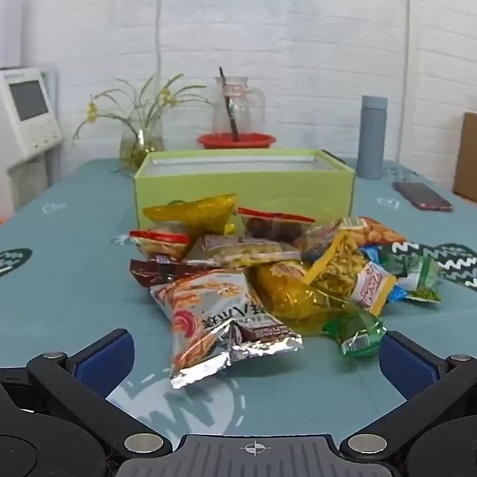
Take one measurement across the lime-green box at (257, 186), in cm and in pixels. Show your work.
True span ≈ 27.8 cm
Opposite edges: (134, 189), (353, 184)
Span in pixels = √((353 − 134)² + (189 − 184)²) = 219 px
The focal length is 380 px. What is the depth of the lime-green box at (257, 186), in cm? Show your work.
Distance = focal length × true span / span in pixels = 380 × 27.8 / 219 = 48.2 cm
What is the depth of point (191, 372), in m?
0.241
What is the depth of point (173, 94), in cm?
82.3
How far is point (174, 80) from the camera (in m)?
0.835
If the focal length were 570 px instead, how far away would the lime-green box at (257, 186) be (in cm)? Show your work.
Distance = focal length × true span / span in pixels = 570 × 27.8 / 219 = 72.4 cm
